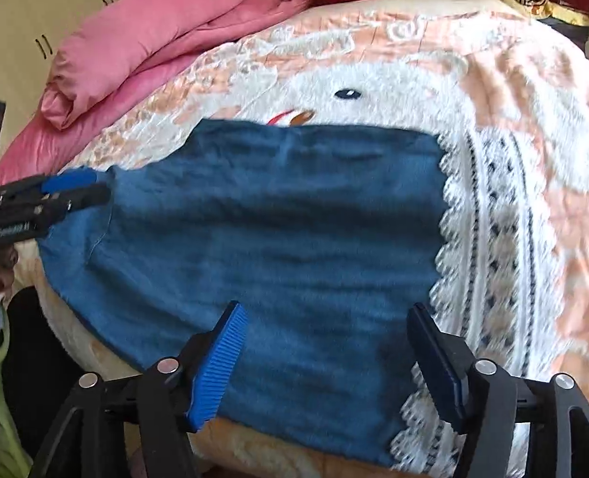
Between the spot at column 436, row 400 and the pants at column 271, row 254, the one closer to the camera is the spot at column 436, row 400.
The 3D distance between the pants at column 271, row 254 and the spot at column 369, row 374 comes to 9 cm.
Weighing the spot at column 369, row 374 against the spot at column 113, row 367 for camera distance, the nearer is the spot at column 369, row 374.
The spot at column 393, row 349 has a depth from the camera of 13 cm.
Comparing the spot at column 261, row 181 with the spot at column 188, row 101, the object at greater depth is the spot at column 188, row 101.
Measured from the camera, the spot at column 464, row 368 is 7 cm away.
